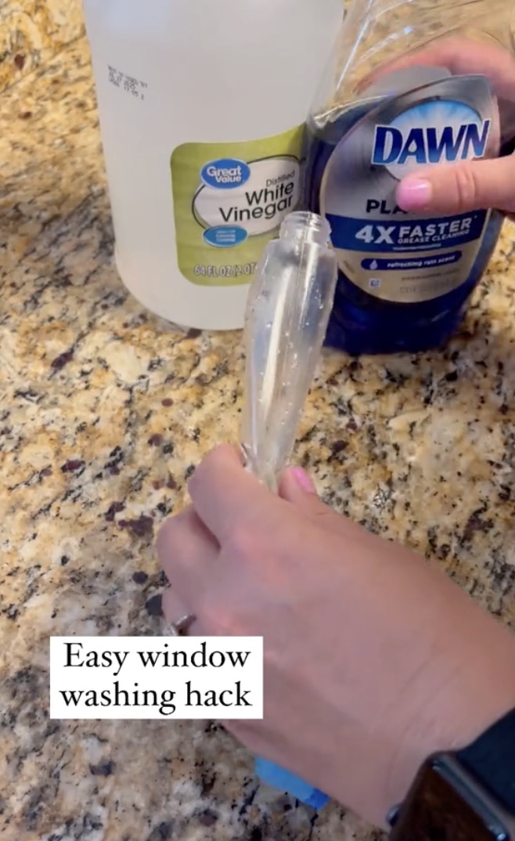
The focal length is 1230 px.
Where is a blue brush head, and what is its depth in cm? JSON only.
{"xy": [289, 784], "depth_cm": 45.3}
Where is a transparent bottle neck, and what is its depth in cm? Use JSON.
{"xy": [306, 229], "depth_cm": 50.1}
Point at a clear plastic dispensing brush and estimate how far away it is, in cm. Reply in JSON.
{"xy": [283, 376], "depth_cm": 50.4}
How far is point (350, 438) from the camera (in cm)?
57.1
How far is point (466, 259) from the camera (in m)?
0.56
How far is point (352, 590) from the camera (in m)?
0.43
